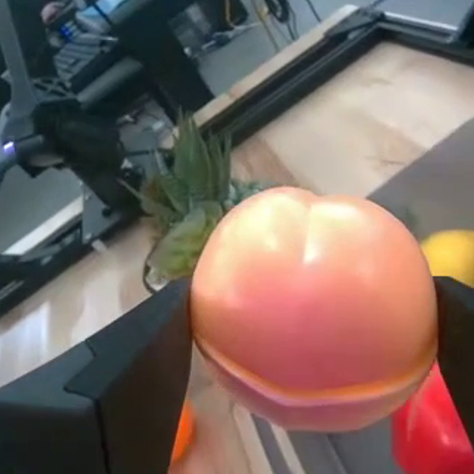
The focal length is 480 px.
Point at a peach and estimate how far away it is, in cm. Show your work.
Pixel: (312, 307)
Edge pixels: (191, 309), (437, 309)
Apparent span = 437 - 191 = 246 px
Physical span ≈ 4.8 cm
Depth = focal length * physical span / apparent span = 480 * 4.8 / 246 = 9.4 cm
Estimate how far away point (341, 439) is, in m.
0.26
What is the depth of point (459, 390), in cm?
9.1
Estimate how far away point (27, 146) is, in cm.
48.1
